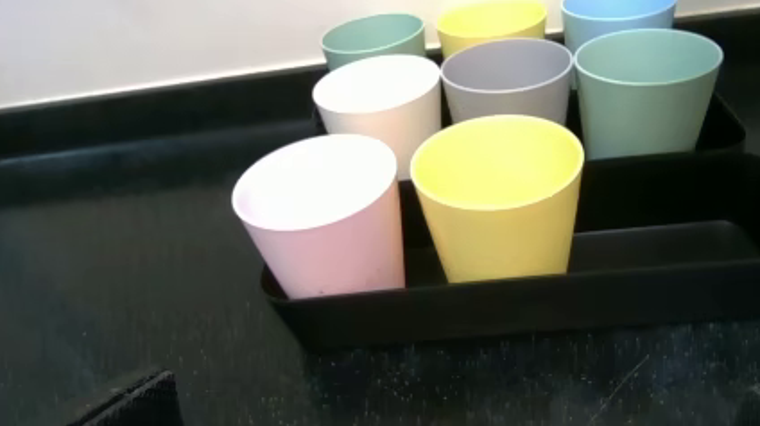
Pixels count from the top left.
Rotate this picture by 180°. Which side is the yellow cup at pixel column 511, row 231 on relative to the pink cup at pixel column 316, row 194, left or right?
left

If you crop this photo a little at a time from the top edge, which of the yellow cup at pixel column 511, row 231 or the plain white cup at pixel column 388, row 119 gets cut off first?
the plain white cup

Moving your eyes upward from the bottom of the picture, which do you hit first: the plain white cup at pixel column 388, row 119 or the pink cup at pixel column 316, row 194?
the pink cup

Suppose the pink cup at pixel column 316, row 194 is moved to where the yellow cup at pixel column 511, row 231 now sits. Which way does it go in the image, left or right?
right

